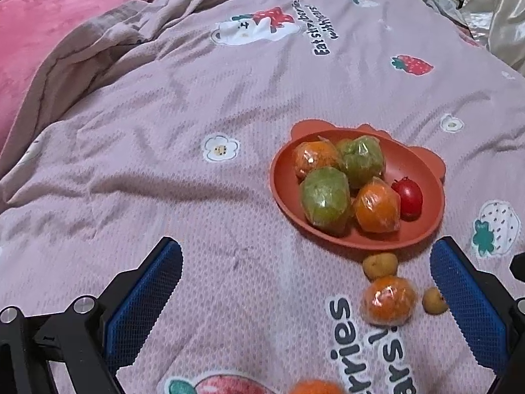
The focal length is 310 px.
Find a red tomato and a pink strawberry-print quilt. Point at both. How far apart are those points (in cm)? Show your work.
Red tomato: at (409, 191), depth ~ 25.7 cm
Pink strawberry-print quilt: at (169, 141), depth ~ 27.4 cm
Gap in the image plane ~ 22.4 cm
Depth gap = 27.4 - 25.7 = 1.7 cm
Total distance = sqrt(gap in the image plane**2 + depth gap**2) = sqrt(22.4**2 + 1.7**2) = 22.5 cm
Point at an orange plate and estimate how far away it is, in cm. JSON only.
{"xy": [417, 164], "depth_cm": 28.9}
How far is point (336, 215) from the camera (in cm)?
22.7
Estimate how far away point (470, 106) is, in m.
0.379
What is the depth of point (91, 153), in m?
0.251
